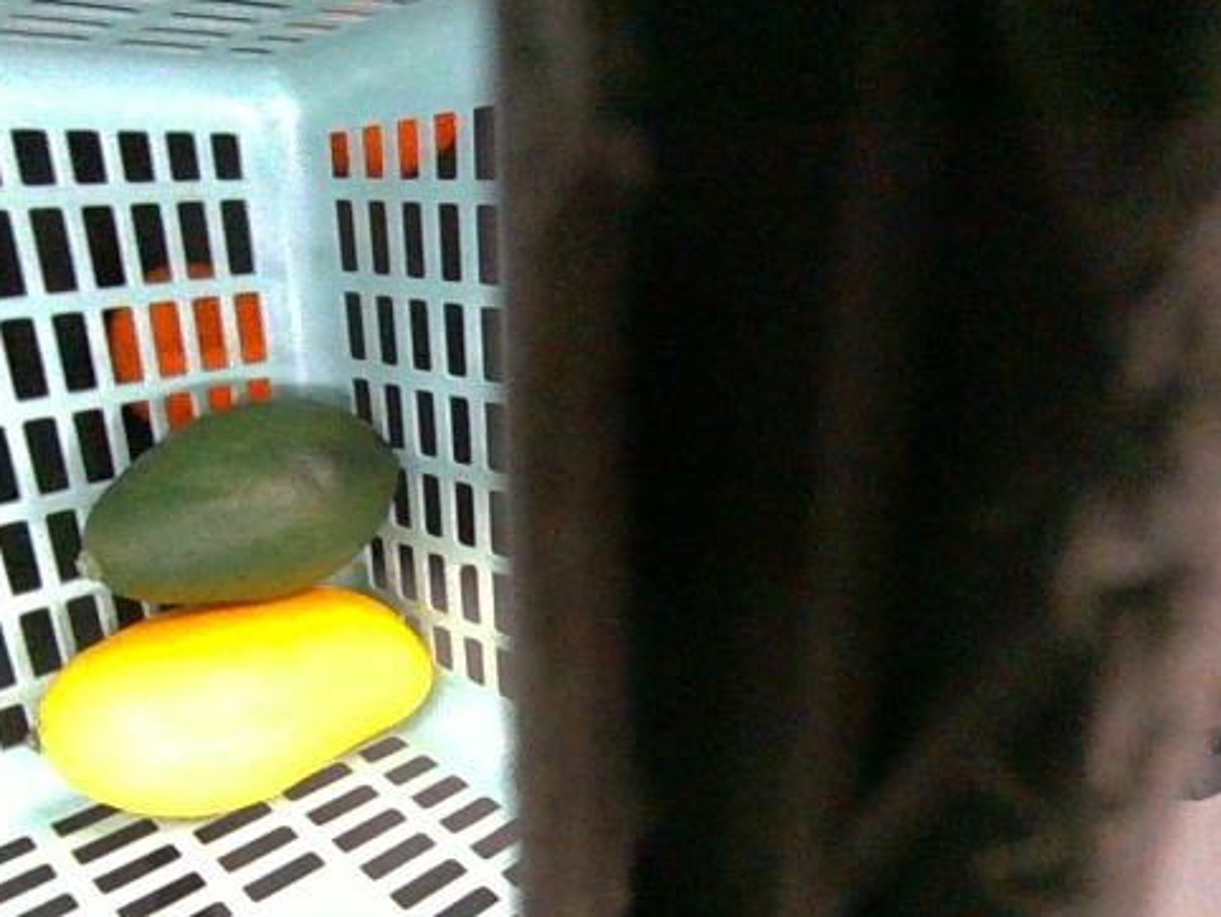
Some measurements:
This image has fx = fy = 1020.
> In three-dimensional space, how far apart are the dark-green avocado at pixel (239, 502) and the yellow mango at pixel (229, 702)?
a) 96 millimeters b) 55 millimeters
b
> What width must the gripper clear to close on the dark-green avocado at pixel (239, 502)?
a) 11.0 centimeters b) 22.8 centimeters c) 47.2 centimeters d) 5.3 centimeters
d
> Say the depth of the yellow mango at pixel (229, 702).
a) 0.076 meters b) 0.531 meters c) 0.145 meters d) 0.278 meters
d
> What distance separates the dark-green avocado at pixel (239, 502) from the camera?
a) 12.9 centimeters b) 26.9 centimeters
b
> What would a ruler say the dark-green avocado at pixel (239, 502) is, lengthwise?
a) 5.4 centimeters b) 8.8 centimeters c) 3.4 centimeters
b
